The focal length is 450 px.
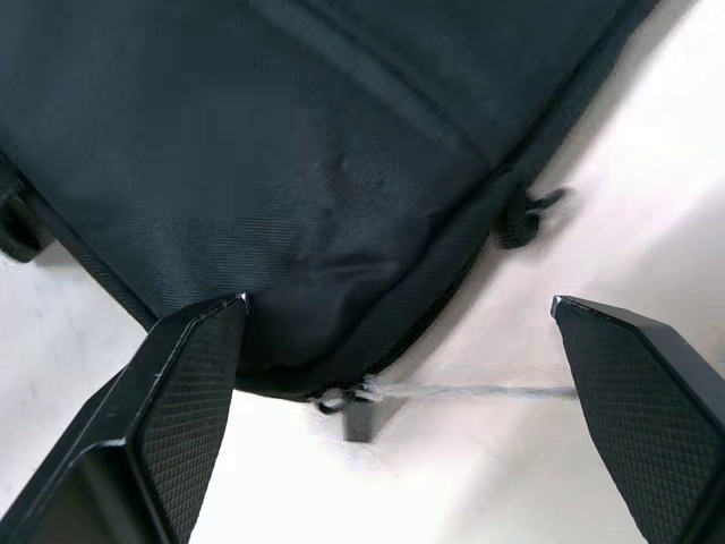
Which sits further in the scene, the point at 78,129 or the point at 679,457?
the point at 78,129

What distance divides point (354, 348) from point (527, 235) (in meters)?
0.055

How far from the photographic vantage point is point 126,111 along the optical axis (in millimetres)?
112

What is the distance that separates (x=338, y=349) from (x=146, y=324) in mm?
51

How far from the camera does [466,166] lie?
0.334ft

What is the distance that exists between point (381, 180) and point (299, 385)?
51 millimetres

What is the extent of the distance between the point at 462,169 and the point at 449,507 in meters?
0.089

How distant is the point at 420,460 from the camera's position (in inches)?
4.78

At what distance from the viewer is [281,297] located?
10.1cm

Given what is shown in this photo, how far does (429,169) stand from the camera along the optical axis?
0.100 meters

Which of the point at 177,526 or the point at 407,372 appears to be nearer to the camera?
the point at 177,526

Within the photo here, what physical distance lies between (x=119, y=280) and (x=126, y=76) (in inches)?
2.08

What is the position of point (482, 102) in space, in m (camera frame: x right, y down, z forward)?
(0.028, -0.039, 0.104)

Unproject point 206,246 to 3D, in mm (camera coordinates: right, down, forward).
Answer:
(-37, -6, 107)

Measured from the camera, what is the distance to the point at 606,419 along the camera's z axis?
0.268 ft

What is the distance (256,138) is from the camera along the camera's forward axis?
0.105 m

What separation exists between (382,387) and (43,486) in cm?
7.9

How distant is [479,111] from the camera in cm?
10.4

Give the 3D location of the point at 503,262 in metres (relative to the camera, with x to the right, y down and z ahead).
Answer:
(0.039, -0.002, 0.121)

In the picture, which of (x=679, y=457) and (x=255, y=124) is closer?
(x=679, y=457)

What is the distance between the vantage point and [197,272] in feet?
0.350
